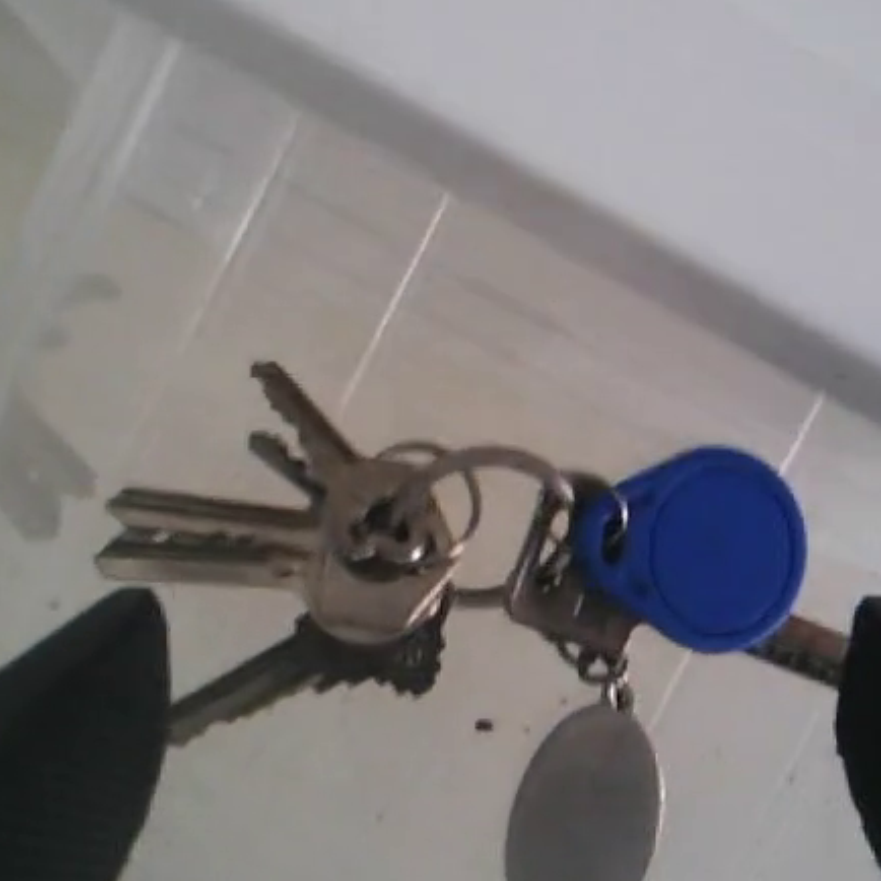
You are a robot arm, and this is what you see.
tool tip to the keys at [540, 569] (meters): 0.03
